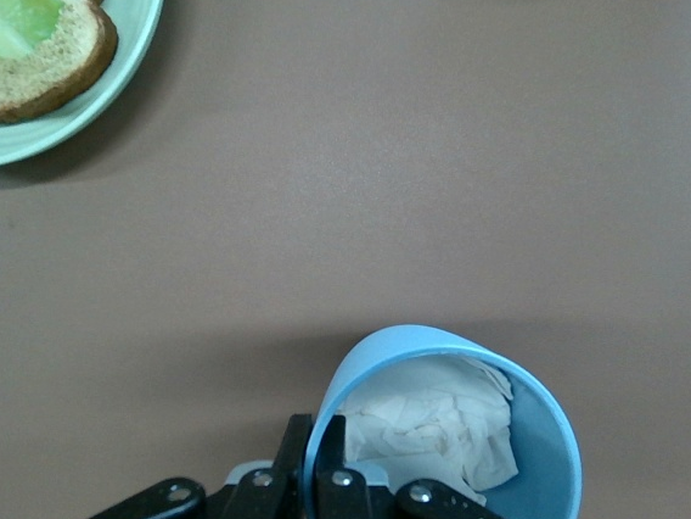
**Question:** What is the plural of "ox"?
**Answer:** Oxen

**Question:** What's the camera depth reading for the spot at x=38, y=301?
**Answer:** 23.7 centimeters.

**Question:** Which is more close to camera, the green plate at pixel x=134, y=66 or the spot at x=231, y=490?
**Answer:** The spot at x=231, y=490.

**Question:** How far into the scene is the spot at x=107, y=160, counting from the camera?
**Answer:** 23.5 centimeters.

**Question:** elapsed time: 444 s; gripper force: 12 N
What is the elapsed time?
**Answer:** The elapsed time is 444 s.

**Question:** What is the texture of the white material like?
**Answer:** It looks soft and crumpled, with many folds.

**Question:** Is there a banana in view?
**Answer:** No

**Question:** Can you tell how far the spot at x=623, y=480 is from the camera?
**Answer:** 22.9 centimeters.

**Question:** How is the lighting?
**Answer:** The lighting is soft and fairly dim, with diffuse shadows on the surface.

